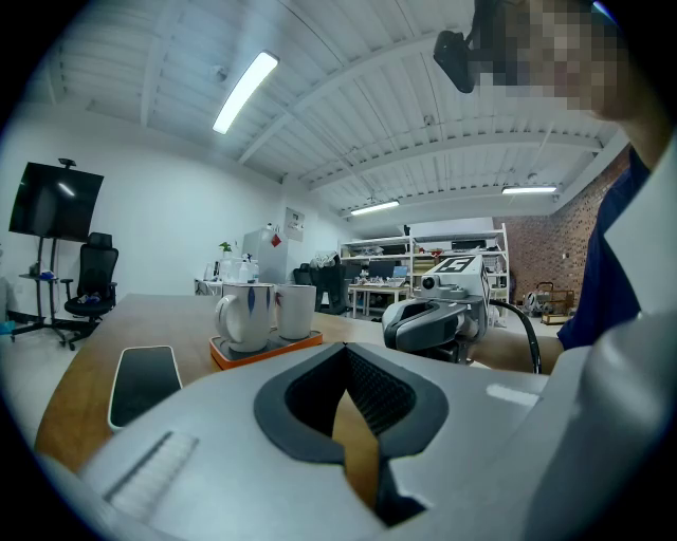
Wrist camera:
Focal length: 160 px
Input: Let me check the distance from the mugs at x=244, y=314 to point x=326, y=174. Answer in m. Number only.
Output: 3.6
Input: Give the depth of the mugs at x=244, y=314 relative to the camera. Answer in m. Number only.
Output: 0.2
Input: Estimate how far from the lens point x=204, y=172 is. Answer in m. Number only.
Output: 1.9
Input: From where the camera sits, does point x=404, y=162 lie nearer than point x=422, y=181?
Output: Yes
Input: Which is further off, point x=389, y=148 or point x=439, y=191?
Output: point x=439, y=191
